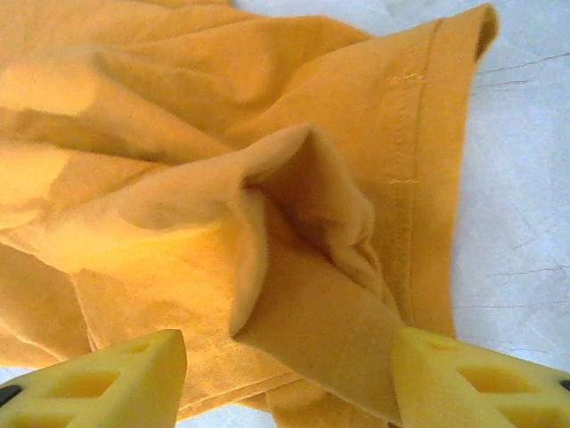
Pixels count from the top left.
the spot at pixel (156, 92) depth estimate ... 15.5 centimeters
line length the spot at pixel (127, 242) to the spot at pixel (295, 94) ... 9.7 centimeters
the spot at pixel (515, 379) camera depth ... 6.4 centimeters
